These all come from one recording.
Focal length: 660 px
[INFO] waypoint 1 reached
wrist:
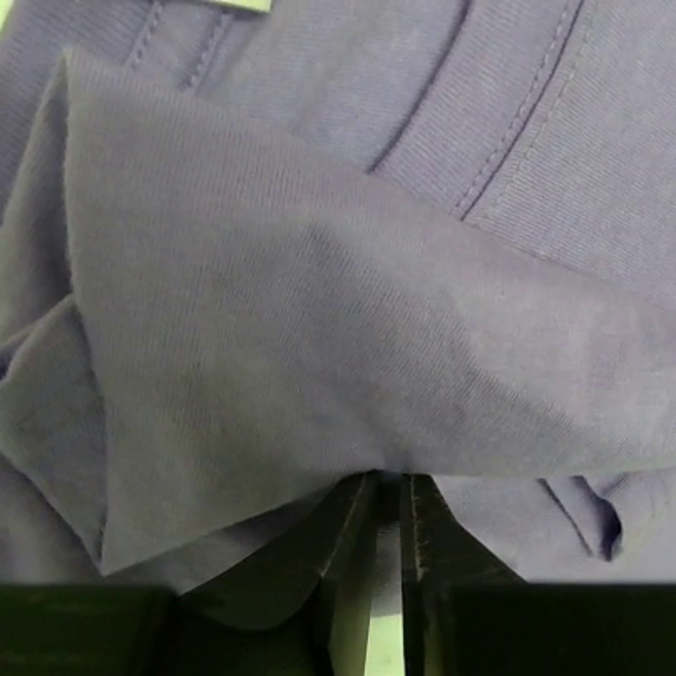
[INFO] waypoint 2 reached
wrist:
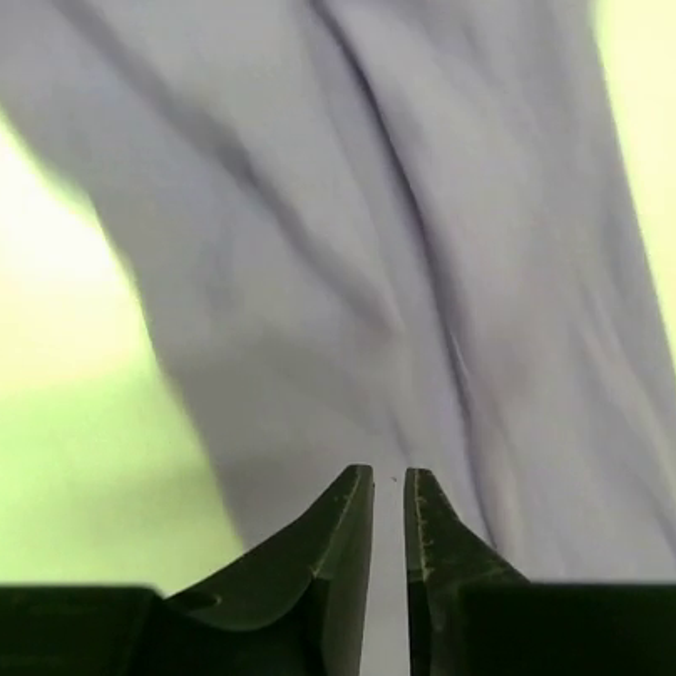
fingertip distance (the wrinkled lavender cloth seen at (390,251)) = 0.143 m.
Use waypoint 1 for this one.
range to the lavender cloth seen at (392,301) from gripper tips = 0.045 m.
